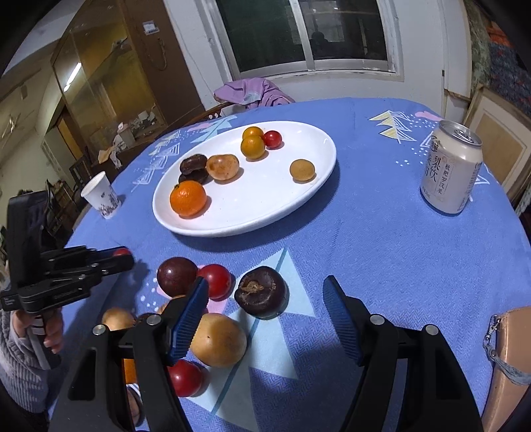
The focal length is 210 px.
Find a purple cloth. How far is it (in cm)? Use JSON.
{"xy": [249, 92], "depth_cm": 90.3}
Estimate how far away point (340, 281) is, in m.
0.157
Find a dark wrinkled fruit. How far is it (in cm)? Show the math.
Location: (261, 293)
Endpoints: (251, 315), (274, 269)
Span in pixels = sqrt((274 - 251)^2 + (315 - 269)^2) = 51 px
Physical span: about 3.9 cm
Depth = focal length * physical span / span in pixels = 210 * 3.9 / 51 = 16.1 cm
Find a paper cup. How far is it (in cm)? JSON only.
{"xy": [98, 191], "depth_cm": 29.9}
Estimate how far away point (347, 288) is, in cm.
15.2
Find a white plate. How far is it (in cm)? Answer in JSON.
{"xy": [264, 194], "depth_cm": 24.3}
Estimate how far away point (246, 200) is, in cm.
24.4
